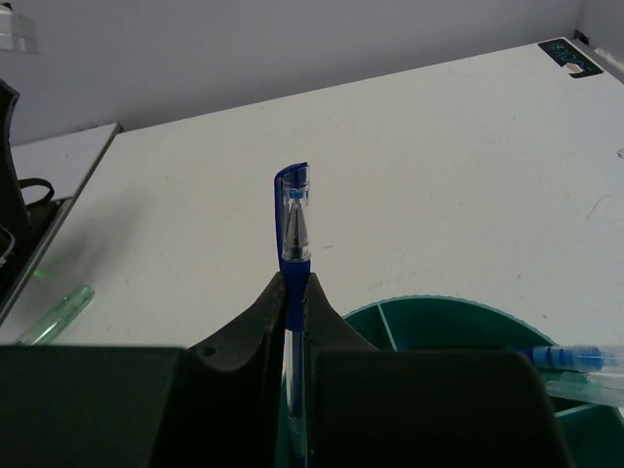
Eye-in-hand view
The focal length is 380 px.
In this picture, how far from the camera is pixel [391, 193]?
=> 39.7 cm
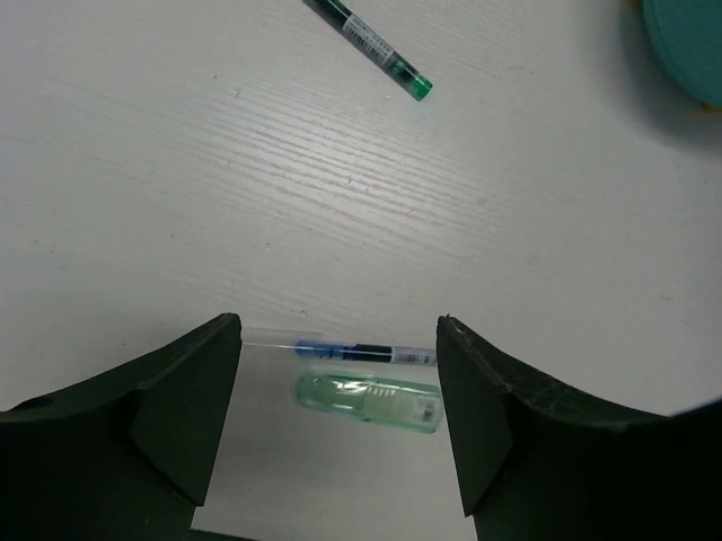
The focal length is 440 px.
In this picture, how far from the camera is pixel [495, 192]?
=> 26.5 cm
